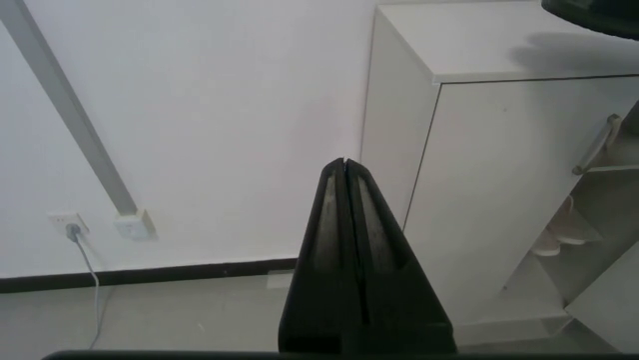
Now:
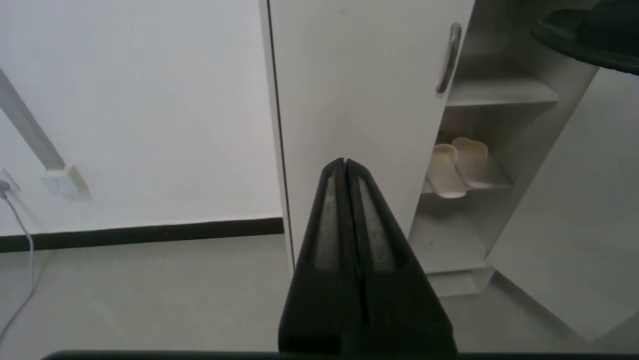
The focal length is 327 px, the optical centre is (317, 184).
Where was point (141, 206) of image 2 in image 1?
[206, 246]
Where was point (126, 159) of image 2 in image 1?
[199, 204]
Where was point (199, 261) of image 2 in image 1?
[261, 299]
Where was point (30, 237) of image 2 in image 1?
[94, 275]
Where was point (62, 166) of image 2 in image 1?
[135, 211]
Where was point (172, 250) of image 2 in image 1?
[233, 287]
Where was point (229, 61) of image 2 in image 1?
[319, 115]
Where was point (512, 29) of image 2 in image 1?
hidden
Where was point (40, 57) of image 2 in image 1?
[131, 113]
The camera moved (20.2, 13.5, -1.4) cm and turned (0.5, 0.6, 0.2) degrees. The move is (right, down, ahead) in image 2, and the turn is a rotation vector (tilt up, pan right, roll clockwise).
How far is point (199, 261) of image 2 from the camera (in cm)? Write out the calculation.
In image 1: (261, 299)
Lens distortion: small
With the camera's turn undone = (261, 299) rotated by (-0.5, -0.6, -0.2) degrees = (258, 303)
Shift in x = 258 - 199 = 59 px
Pixels from centre = 258 - 317 = -59 px
Depth = (focal length * move right - pixels from centre * move ahead) / shift = (327 * 20.2 - (-59) * (-1.4)) / 59 = (6605.4 - 82.6) / 59 = 6522.8 / 59 = 110.6 cm
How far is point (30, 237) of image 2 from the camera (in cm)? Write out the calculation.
In image 1: (94, 275)
Lens distortion: small
With the camera's turn undone = (94, 275) rotated by (-0.5, -0.6, -0.2) degrees = (89, 280)
Shift in x = 89 - 30 = 59 px
Pixels from centre = 89 - 317 = -228 px
Depth = (focal length * move right - pixels from centre * move ahead) / shift = (327 * 20.2 - (-228) * (-1.4)) / 59 = (6605.4 - 319.2) / 59 = 6286.2 / 59 = 106.5 cm
